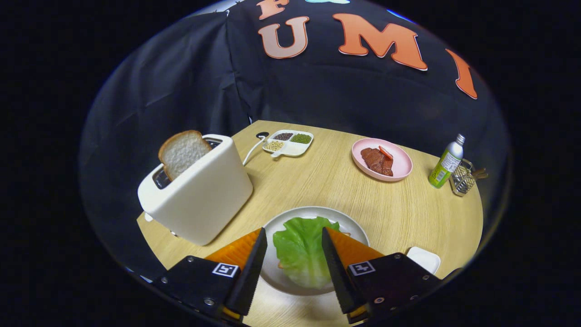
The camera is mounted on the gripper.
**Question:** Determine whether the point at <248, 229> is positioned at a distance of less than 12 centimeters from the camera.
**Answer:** nope

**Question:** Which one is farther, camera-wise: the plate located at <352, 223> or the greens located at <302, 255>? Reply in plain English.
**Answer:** My answer is the plate.

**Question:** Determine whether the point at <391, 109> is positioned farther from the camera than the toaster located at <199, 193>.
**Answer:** yep

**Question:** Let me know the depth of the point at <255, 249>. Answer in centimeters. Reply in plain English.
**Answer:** That's 9.9 centimeters.

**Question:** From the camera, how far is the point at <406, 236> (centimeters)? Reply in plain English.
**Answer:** Roughly 22.0 centimeters from the viewpoint.

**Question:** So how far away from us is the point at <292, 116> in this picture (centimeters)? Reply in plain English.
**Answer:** Approximately 81.0 centimeters.

